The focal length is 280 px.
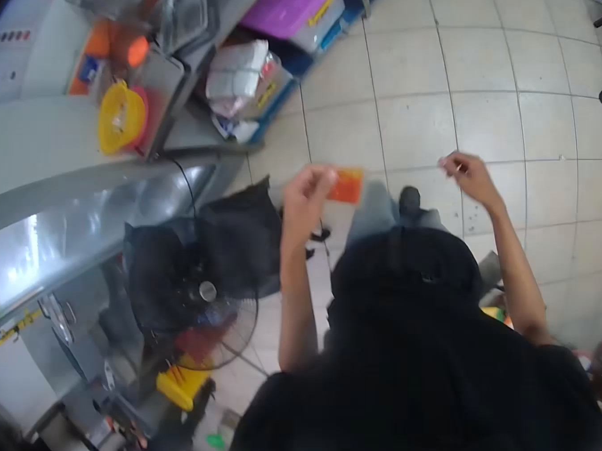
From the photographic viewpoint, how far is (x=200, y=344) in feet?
6.387

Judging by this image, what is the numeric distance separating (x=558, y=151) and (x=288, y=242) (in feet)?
5.404

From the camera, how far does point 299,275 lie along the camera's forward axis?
0.428 meters

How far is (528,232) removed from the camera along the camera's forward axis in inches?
47.44

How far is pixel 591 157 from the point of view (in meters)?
0.925

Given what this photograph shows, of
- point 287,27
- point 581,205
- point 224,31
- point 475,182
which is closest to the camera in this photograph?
point 475,182

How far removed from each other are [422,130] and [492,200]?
1.051 metres

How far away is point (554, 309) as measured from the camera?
1.298 m

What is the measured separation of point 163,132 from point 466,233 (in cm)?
153.1

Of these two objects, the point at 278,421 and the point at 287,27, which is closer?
the point at 278,421

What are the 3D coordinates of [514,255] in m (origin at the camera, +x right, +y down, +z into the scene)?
(0.351, 0.051, 0.353)

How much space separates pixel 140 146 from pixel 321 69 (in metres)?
1.042

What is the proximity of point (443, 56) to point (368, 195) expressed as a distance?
988 millimetres

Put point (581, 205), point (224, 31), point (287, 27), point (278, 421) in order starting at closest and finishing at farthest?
point (278, 421) < point (224, 31) < point (287, 27) < point (581, 205)

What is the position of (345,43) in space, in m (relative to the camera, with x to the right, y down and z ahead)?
(0.193, -1.037, 1.302)

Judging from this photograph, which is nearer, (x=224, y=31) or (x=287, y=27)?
(x=224, y=31)

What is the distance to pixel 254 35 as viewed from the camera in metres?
0.995

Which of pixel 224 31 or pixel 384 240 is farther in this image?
pixel 224 31

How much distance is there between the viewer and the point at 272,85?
112.1cm

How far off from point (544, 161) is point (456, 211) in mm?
650

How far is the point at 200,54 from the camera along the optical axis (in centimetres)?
69.3

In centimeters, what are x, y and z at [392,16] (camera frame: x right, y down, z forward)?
(42.9, -117.7, 114.0)

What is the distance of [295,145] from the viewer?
1.520m
